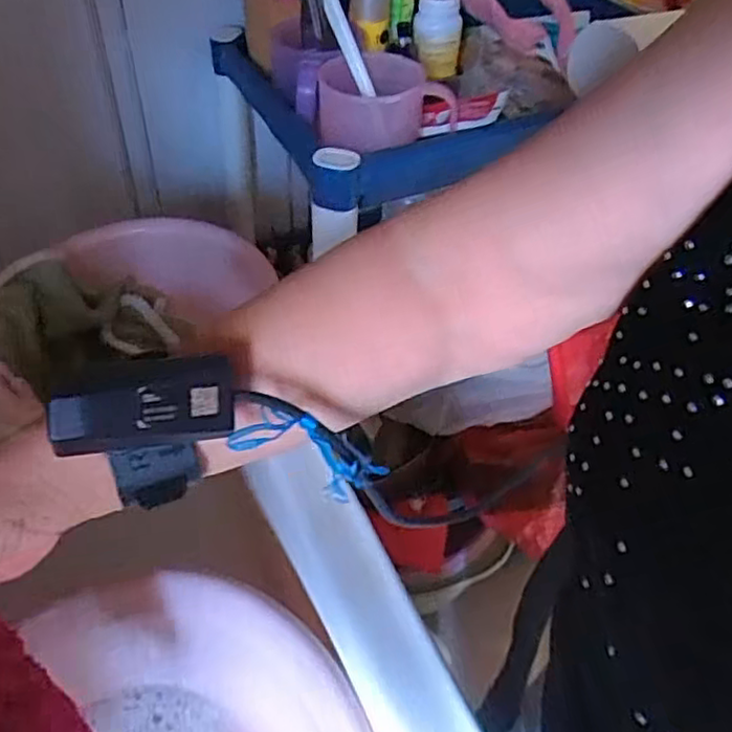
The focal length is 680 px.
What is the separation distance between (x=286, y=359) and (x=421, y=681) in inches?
10.21

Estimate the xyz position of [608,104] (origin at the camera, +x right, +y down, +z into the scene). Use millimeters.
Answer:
(91, -100, 250)

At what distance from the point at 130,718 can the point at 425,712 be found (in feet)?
0.82

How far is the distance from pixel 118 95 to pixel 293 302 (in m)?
0.66

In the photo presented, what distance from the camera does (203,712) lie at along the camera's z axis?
22.61 inches

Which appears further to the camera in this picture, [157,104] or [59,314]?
[157,104]

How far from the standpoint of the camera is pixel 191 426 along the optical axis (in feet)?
0.88

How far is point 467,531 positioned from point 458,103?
2.350 feet

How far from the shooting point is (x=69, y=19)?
673 mm

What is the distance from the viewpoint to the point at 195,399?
0.883 feet

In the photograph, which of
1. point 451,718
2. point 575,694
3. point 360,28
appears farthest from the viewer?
point 360,28

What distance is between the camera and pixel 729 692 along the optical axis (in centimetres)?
21.9

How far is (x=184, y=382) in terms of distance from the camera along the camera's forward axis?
26.8cm

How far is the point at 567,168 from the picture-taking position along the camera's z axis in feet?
0.86

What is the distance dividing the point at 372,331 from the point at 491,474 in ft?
2.34

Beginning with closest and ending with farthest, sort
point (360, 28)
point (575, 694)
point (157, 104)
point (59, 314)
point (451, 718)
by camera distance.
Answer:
point (575, 694) → point (451, 718) → point (59, 314) → point (360, 28) → point (157, 104)

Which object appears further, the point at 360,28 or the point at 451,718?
the point at 360,28

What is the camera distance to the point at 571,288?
11.61 inches

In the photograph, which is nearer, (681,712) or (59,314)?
(681,712)

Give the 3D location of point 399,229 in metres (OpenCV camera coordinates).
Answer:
(0.015, -0.066, 0.317)

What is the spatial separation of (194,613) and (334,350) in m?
0.31

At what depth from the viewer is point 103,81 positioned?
2.567 ft

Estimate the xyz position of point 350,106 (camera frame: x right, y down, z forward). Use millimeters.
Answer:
(-13, -199, 491)
